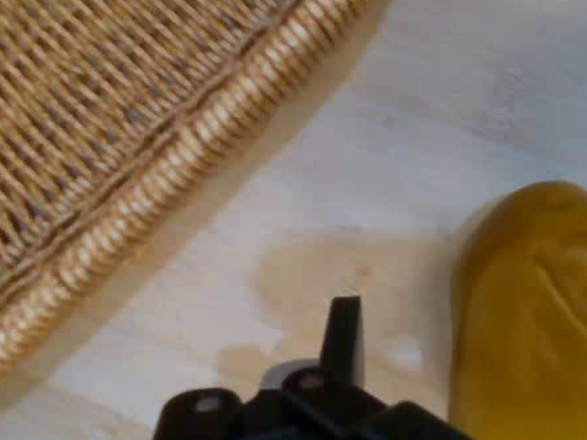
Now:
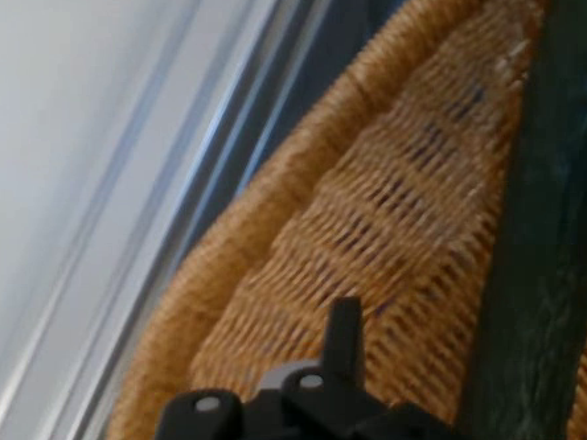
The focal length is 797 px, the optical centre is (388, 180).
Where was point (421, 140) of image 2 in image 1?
out of view
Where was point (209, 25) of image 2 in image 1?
out of view
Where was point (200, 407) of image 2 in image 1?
on the gripper
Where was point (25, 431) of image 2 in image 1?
out of view
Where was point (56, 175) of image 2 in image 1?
out of view
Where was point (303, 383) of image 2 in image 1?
on the gripper
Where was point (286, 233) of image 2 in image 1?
out of view
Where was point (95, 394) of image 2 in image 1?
out of view
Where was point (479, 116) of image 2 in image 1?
out of view
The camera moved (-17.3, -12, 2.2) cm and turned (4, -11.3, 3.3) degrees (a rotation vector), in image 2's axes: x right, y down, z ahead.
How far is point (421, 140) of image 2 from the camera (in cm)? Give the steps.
Match in image 1: out of view, so can't triangulate
Estimated depth ≈ 28.5 cm
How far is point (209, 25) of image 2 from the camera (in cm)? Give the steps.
Match in image 1: out of view, so can't triangulate
Estimated depth ≈ 39.2 cm
